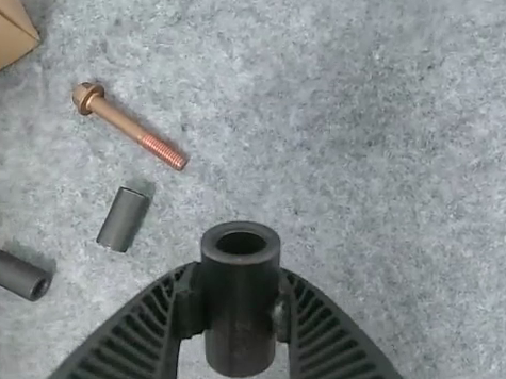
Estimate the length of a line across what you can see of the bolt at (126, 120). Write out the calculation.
True size ≈ 6.9 cm
Opposite edges: (74, 89), (180, 152)
Size in the image = √((180 - 74)² + (152 - 89)²) = 123 px
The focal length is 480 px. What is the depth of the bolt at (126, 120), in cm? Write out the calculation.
Distance = focal length · true size / size in the image = 480 · 6.9 / 123 = 26.9 cm
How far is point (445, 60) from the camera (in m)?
0.28
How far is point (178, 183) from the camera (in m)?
0.28
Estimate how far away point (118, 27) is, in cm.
29.4
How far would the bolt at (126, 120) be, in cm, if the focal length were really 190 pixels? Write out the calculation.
Distance = focal length · true size / size in the image = 190 · 6.9 / 123 = 10.7 cm
